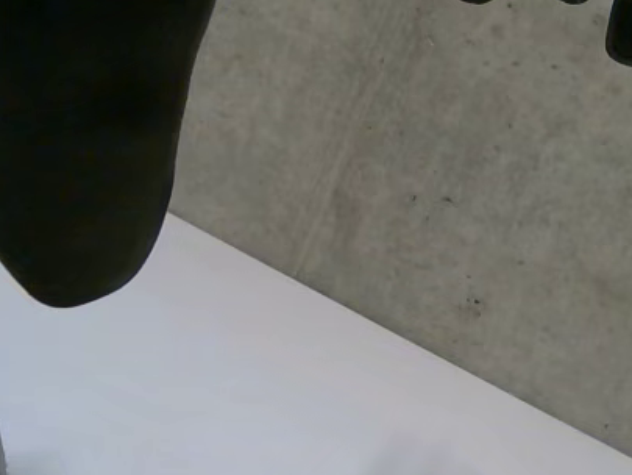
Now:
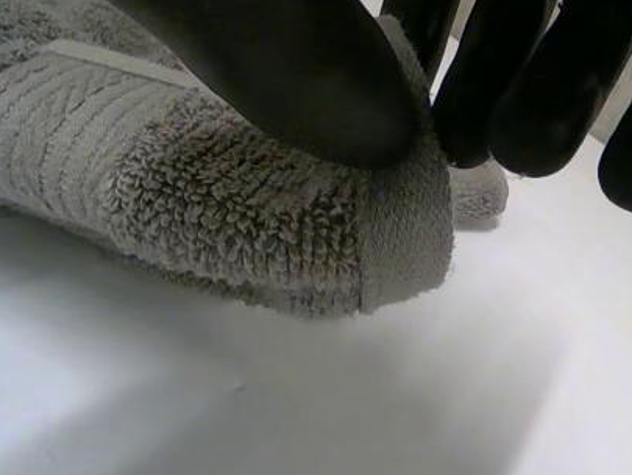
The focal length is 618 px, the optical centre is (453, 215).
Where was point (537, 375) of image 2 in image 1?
out of view
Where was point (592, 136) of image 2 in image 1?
[515, 397]
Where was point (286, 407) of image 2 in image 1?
out of view
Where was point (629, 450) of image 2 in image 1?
out of view
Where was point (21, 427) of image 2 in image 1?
out of view
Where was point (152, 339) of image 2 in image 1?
out of view
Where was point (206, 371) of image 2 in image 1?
out of view
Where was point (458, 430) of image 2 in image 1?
out of view
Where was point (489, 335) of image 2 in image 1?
out of view
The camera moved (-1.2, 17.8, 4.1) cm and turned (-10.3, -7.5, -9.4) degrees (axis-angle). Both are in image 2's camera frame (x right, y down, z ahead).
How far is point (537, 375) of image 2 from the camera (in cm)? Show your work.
Same point in image 1: out of view, so can't triangulate
Estimated depth ≈ 23.3 cm
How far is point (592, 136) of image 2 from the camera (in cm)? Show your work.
Same point in image 1: (515, 397)
Lens distortion: small
Without the rotation = (515, 397) rotated by (10.3, 7.5, 9.4) degrees = (573, 298)
Disparity in y = 298 - 136 = 162 px
Pixels from centre = 298 - 215 = 83 px
Depth = (focal length × move down - pixels from centre × move ahead) / disparity = (618 × 17.8 - 83 × 4.1) / 162 = (11000.4 - 340.3) / 162 = 10660.1 / 162 = 65.8 cm
